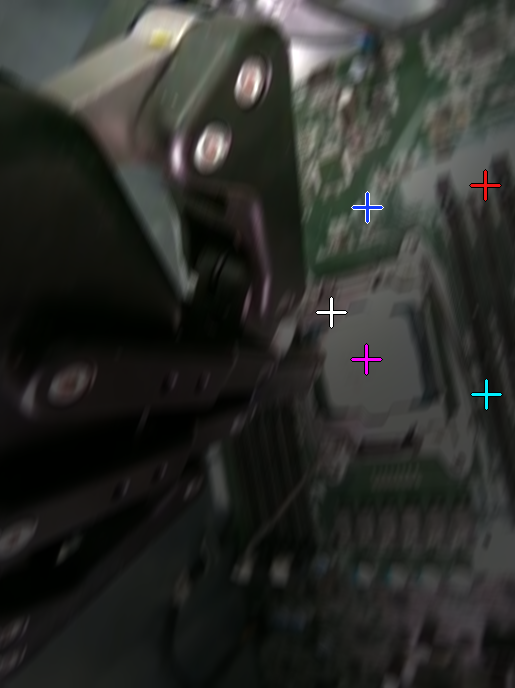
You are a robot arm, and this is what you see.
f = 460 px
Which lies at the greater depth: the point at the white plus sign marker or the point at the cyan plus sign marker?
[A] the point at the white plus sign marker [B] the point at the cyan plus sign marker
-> [A] the point at the white plus sign marker
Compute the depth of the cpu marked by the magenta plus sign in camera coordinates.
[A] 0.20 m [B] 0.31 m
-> [A] 0.20 m
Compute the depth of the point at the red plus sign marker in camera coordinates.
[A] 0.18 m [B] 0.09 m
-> [A] 0.18 m
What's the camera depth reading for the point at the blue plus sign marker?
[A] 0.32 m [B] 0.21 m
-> [B] 0.21 m
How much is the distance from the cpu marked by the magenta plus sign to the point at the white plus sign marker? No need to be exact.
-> 0.03 m
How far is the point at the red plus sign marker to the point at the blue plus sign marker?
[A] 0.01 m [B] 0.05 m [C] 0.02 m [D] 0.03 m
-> [B] 0.05 m
